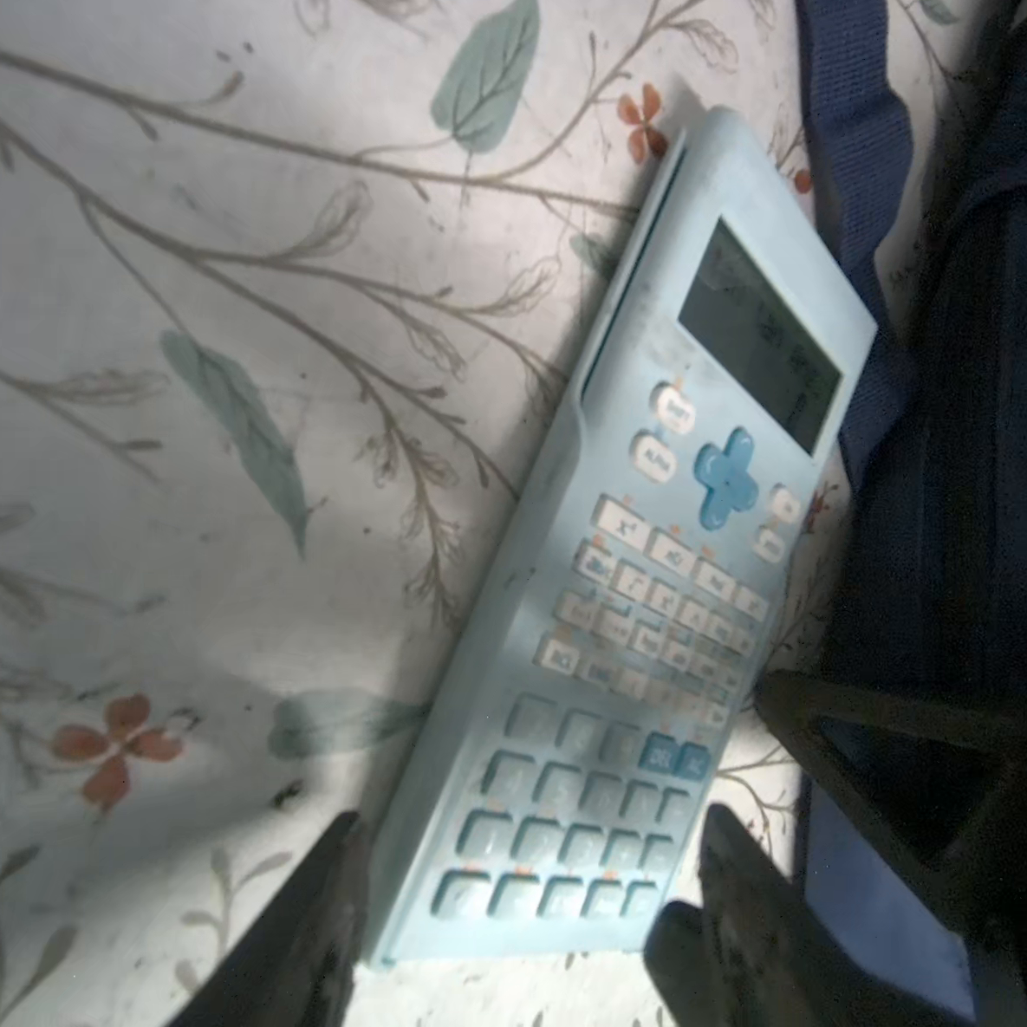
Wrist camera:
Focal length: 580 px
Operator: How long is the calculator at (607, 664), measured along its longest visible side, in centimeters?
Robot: approx. 15.9 cm
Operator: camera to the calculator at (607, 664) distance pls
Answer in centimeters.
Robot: approx. 11.7 cm
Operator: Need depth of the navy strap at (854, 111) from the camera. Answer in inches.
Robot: approx. 6.0 in
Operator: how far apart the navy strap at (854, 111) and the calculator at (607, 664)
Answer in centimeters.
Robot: approx. 14.8 cm
